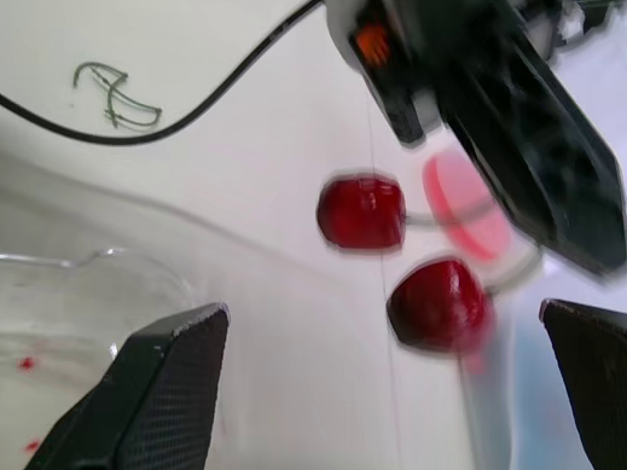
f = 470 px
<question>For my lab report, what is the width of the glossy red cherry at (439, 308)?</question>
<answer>2.7 cm</answer>
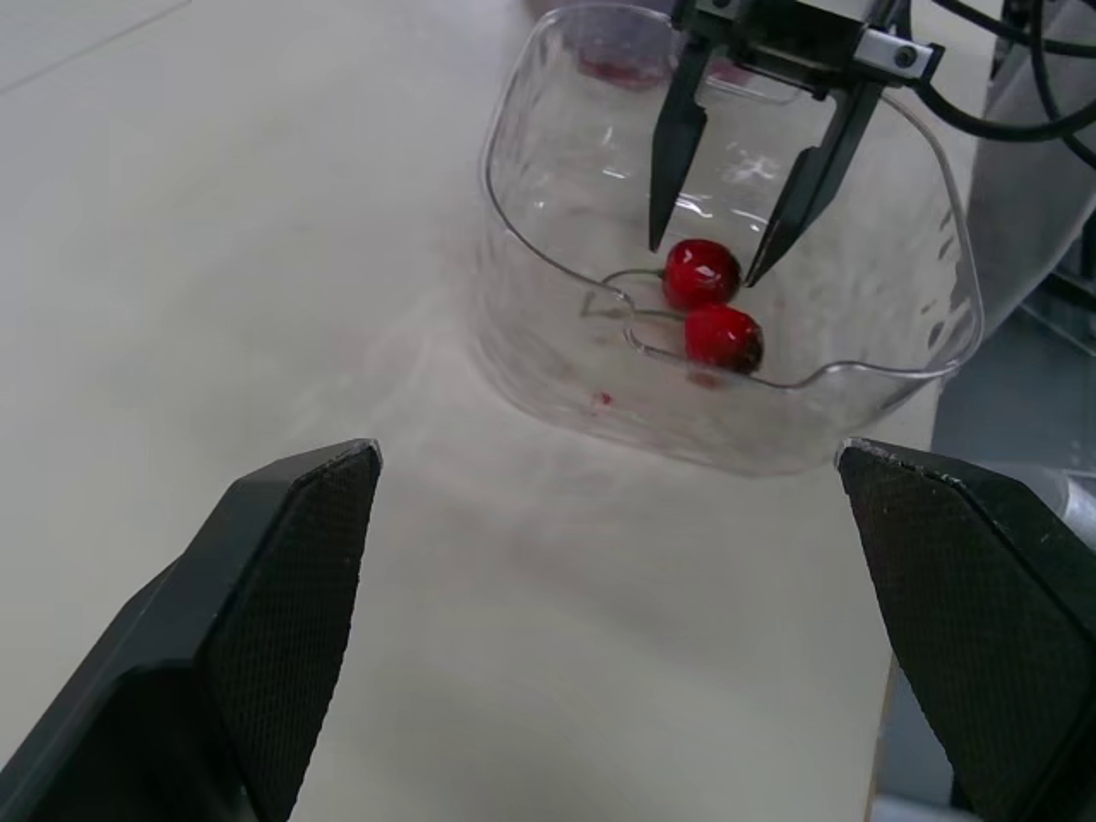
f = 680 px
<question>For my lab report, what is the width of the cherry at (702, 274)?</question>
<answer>2.8 cm</answer>
